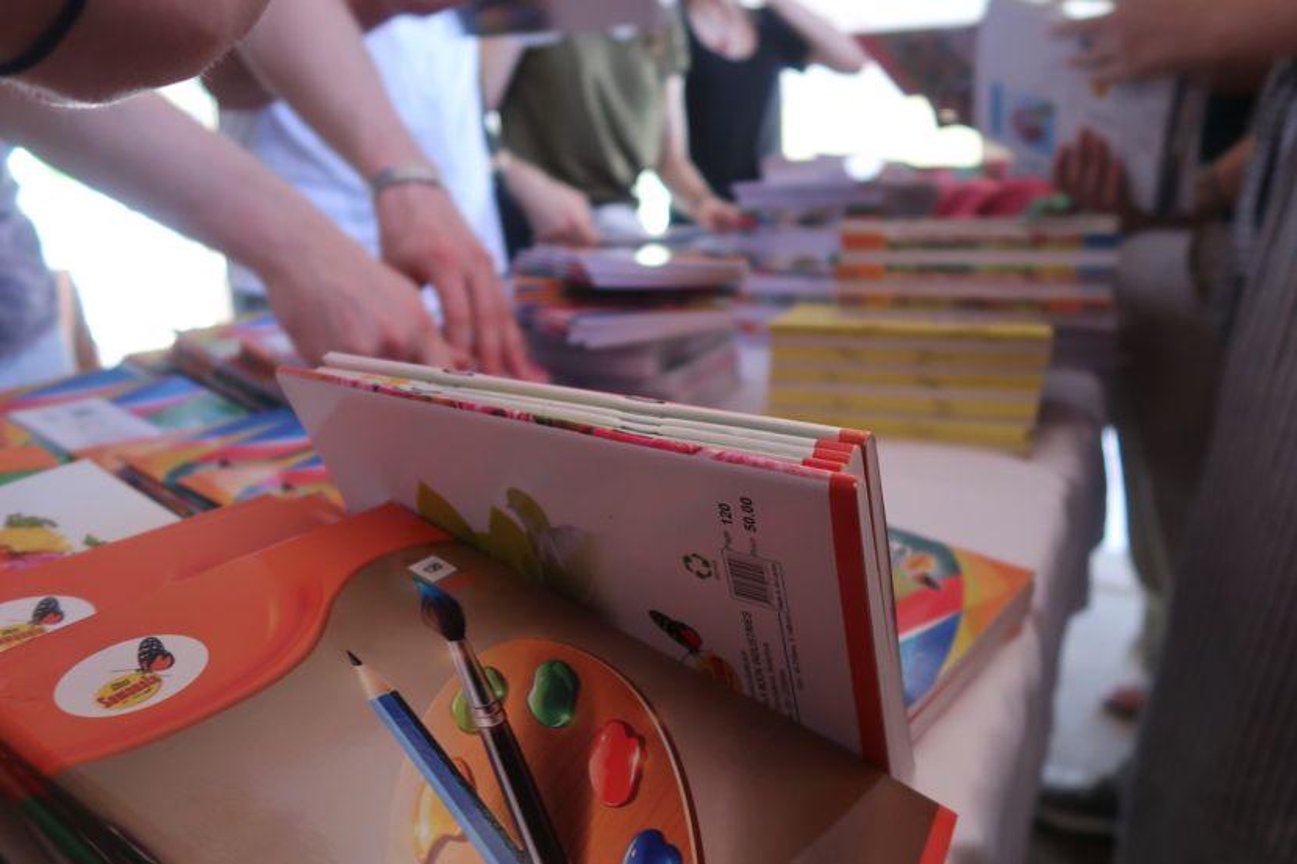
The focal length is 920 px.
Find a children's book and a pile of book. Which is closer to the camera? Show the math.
Children's book: at (650, 524), depth ~ 32.9 cm
Pile of book: at (993, 272), depth ~ 75.6 cm
Compare the depths: 32.9 < 75.6
Closer: children's book
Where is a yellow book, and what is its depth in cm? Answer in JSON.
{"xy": [905, 325], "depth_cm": 71.7}
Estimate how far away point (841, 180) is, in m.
0.863
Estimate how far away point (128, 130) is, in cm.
54.8
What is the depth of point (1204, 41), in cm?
68.1
